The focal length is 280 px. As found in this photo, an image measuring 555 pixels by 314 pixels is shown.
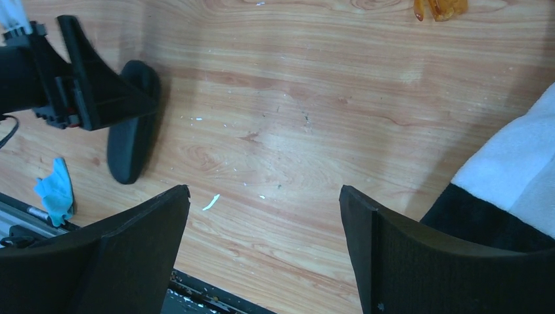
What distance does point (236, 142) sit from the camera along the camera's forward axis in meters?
0.34

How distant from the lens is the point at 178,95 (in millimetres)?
360

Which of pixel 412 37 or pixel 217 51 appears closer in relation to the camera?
pixel 412 37

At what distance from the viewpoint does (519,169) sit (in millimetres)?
190

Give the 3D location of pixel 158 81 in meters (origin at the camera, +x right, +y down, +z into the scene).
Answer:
(-0.152, -0.097, 0.357)

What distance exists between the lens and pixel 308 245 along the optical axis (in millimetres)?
319

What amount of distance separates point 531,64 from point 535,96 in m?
0.03

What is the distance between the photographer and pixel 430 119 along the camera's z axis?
26.5cm

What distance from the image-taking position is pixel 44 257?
57 mm

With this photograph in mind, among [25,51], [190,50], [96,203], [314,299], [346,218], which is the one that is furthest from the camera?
[96,203]

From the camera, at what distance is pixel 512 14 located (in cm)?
23.7

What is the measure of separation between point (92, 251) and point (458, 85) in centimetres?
29.4

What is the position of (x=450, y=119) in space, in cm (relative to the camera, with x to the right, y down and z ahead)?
(15.9, -3.5, 26.0)

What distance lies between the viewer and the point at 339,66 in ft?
0.95

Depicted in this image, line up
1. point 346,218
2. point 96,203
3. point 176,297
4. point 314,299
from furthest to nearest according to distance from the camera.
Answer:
point 96,203
point 176,297
point 314,299
point 346,218

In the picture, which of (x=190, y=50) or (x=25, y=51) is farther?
(x=190, y=50)

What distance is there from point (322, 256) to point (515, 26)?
0.910ft

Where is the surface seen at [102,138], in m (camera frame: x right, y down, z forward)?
(-0.259, -0.028, 0.413)

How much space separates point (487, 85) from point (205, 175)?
30.9cm

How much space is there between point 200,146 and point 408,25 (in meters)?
0.26

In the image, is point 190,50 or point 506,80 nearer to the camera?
point 506,80

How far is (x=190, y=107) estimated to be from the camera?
1.166ft

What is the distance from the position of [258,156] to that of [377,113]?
0.14 m
